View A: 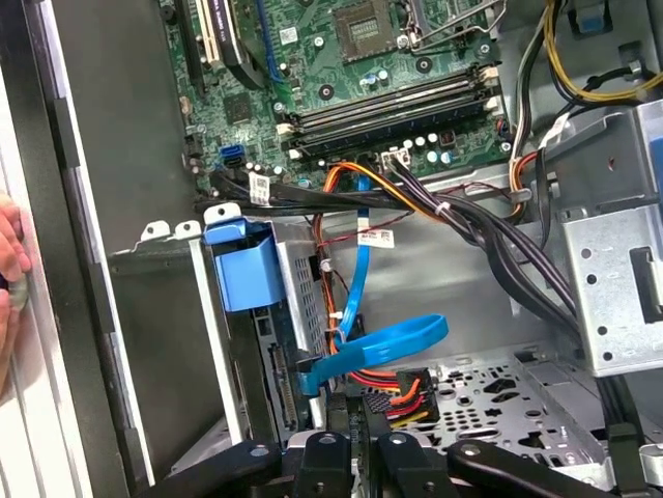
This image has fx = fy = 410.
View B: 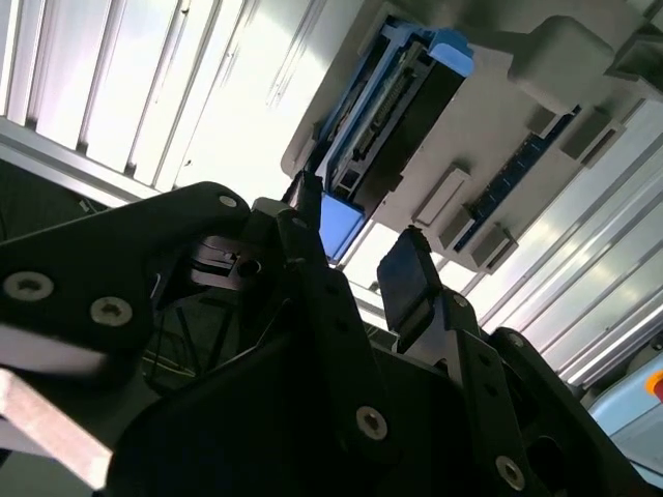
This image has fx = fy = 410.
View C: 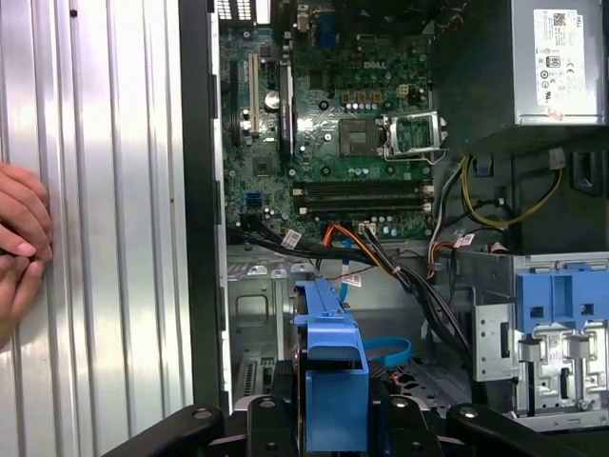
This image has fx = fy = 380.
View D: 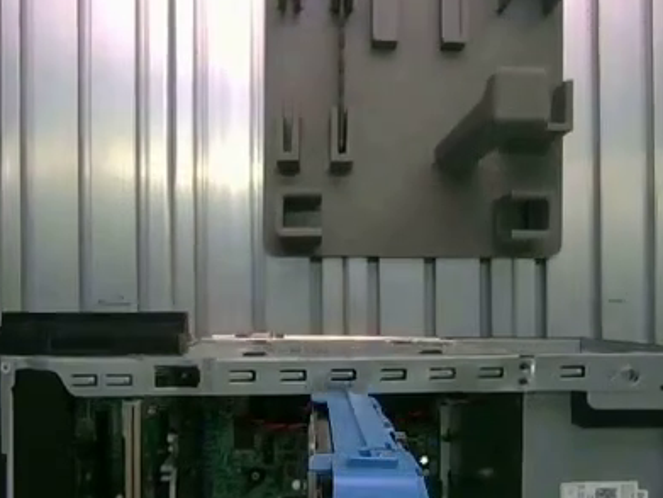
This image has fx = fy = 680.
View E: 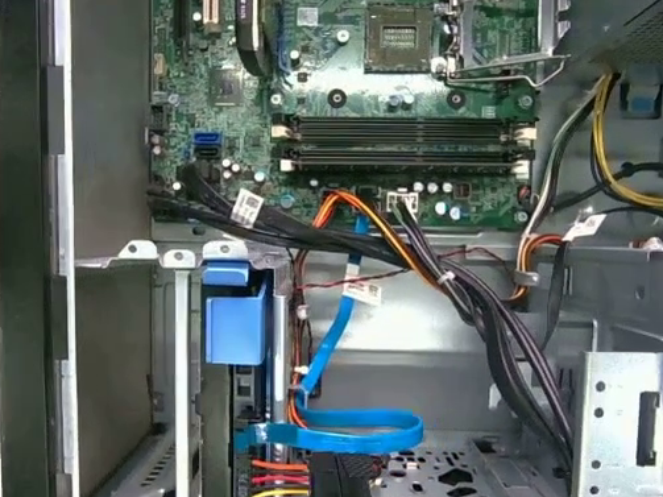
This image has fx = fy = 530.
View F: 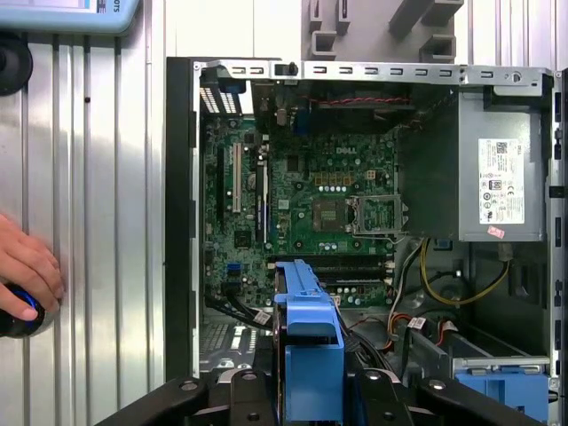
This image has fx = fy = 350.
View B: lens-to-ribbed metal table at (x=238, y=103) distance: 312 mm
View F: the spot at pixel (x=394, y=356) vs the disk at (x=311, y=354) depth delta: 294 mm
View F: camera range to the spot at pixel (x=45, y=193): 459 mm
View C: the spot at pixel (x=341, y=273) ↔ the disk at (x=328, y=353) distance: 266 mm
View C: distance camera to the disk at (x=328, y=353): 123 mm
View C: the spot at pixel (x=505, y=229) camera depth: 436 mm
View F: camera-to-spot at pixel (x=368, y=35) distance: 470 mm
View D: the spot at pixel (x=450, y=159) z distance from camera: 458 mm
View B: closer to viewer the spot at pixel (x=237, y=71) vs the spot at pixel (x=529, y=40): the spot at pixel (x=529, y=40)
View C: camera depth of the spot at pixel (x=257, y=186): 422 mm
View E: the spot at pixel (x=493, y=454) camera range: 347 mm
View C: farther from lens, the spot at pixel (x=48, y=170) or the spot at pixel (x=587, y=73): the spot at pixel (x=48, y=170)
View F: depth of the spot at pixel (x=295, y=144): 454 mm
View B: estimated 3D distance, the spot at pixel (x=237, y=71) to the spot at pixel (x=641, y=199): 348 mm
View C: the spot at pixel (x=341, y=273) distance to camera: 387 mm
